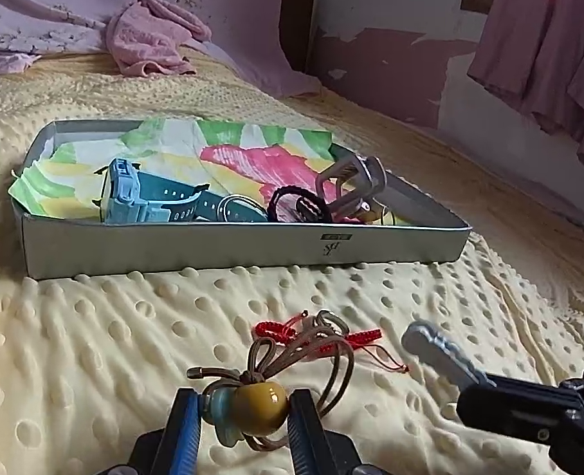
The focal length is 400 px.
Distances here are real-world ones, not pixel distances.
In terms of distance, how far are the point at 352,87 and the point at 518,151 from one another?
33.20 inches

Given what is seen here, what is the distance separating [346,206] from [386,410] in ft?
0.635

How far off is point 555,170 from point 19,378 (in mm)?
1205

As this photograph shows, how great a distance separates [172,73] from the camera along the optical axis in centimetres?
100.7

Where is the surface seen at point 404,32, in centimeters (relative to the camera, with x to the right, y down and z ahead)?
(45.1, -80.8, 136.0)

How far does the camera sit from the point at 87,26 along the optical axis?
1.100 m

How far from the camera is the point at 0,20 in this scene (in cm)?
91.2

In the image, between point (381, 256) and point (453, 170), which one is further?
point (453, 170)

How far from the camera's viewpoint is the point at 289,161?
45.8 cm

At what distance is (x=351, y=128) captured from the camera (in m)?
1.150

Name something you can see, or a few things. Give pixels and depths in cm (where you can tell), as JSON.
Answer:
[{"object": "metal clip", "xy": [352, 181]}, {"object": "blue watch", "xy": [134, 194], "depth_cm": 20.8}, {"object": "grey tray", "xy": [237, 251], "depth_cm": 22.3}, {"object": "brown cord bracelet", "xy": [259, 404]}, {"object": "black hair tie", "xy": [294, 203]}]

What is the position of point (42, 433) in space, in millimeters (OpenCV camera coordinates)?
(-86, 66, 105)

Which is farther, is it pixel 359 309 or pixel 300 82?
pixel 300 82

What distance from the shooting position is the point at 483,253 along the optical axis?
1.213 ft

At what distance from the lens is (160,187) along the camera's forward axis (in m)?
0.258

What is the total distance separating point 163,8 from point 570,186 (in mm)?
1404

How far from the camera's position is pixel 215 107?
2.323ft

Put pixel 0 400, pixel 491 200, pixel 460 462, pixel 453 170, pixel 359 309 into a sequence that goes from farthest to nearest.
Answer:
pixel 453 170 > pixel 491 200 > pixel 359 309 > pixel 460 462 > pixel 0 400
